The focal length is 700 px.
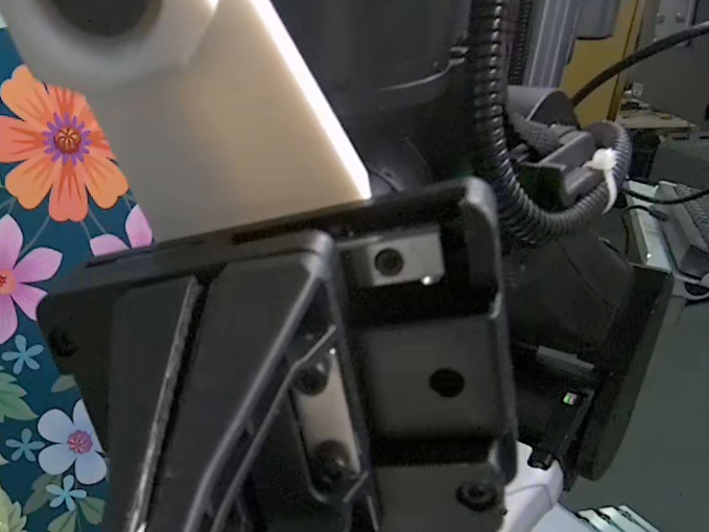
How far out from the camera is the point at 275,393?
0.409ft

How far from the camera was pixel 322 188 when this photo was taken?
15.3cm

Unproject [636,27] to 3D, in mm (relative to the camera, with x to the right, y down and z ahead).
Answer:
(227, -183, 738)

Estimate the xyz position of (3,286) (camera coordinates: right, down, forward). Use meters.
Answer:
(-0.297, 0.012, 0.552)

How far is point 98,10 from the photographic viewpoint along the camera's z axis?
0.392 feet

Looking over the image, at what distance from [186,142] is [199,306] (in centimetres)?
3.4

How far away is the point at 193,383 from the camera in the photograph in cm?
12.2

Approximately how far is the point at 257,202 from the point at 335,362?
3.7 cm

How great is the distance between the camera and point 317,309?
0.138 meters

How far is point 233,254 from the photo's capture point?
145 mm

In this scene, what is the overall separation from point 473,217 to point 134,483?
3.06 inches

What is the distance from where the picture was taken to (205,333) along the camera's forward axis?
12.9 cm

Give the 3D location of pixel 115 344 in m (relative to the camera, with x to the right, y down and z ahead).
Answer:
(-0.048, 0.014, 0.134)

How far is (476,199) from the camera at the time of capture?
14.5 cm

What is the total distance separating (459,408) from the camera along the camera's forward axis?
0.505 feet
